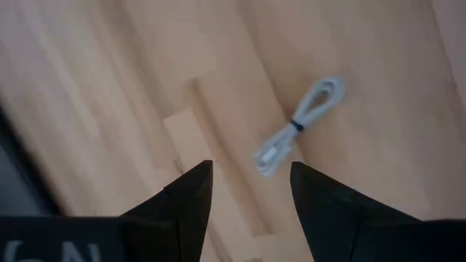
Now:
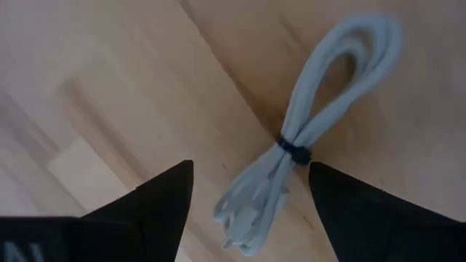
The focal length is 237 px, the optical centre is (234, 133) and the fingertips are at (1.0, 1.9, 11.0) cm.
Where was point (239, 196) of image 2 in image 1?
[267, 143]
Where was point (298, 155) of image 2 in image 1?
[299, 129]
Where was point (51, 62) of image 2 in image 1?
[187, 70]
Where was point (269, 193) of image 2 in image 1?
[282, 144]
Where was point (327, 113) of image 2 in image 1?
[315, 113]
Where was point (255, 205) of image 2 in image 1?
[275, 149]
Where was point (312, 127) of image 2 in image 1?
[307, 117]
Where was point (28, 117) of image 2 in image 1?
[164, 93]
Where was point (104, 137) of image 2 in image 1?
[202, 109]
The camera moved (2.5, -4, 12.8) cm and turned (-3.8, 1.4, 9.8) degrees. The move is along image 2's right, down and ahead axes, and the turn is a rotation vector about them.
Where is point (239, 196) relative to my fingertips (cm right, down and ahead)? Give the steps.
Match in image 1: (267, 143)
Lens distortion: small
Corrected for the turn = (267, 143) rotated by (3.8, -1.4, -9.8) degrees = (261, 122)
Parallax in y = 122 - 196 = -74 px
Pixels from centre = 122 - 133 = -11 px
Depth = (focal length * move down - pixels from centre * move ahead) / parallax = (237 * (-4) - (-11) * 12.8) / (-74) = (-948 - (-140.8)) / (-74) = -807.2 / (-74) = 10.9 cm
Right of the camera = (x - centre x) * depth / focal length = (239 - 234) * 10.9 / 237 = 0.2 cm
Down from the camera = (y - centre y) * depth / focal length = (196 - 133) * 10.9 / 237 = 2.9 cm
From the fingertips = (right, down, depth) - fingertips = (0.2, 2.9, 10.9) - (1.0, 1.9, 11.0) = (-0.8, 1.0, -0.1) cm
Would closing now pinch that exact spot? yes
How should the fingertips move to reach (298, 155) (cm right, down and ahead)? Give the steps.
Match in image 1: (299, 129)
Lens distortion: small
Corrected for the turn = (299, 129) rotated by (3.8, -1.4, -9.8) degrees = (290, 103)
Parallax in y = 103 - 155 = -52 px
Pixels from centre = 103 - 133 = -30 px
Depth = (focal length * move down - pixels from centre * move ahead) / parallax = (237 * (-4) - (-30) * 12.8) / (-52) = (-948 - (-384)) / (-52) = -564 / (-52) = 10.8 cm
Right of the camera = (x - centre x) * depth / focal length = (298 - 234) * 10.8 / 237 = 2.9 cm
Down from the camera = (y - centre y) * depth / focal length = (155 - 133) * 10.8 / 237 = 1.0 cm
From the fingertips = (right, down, depth) - fingertips = (2.9, 1.0, 10.8) - (1.0, 1.9, 11.0) = (1.9, -0.9, -0.2) cm
Would closing now pinch that exact spot? yes
